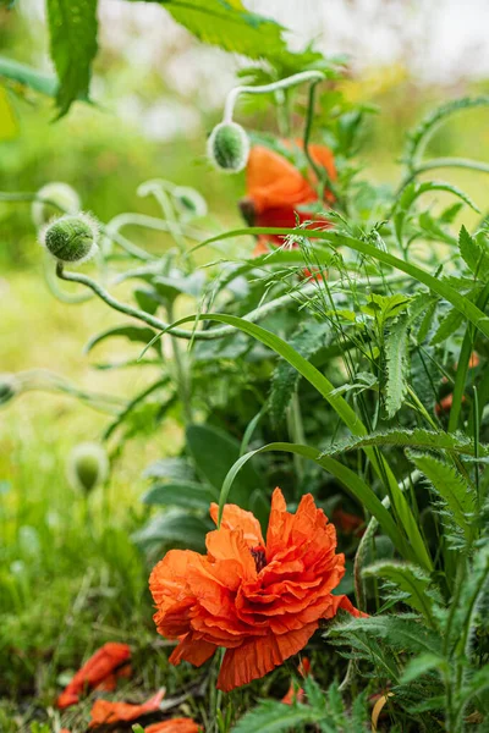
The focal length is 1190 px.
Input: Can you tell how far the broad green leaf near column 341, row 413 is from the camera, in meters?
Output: ~0.55 m
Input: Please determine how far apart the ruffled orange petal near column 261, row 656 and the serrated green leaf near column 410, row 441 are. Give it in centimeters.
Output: ~12 cm
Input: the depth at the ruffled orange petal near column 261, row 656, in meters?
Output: ~0.55 m
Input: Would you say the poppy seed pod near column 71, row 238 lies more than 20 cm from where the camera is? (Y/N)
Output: Y
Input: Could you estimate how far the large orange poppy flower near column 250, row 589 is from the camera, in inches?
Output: ~22 in
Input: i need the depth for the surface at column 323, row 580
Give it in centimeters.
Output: ~56 cm
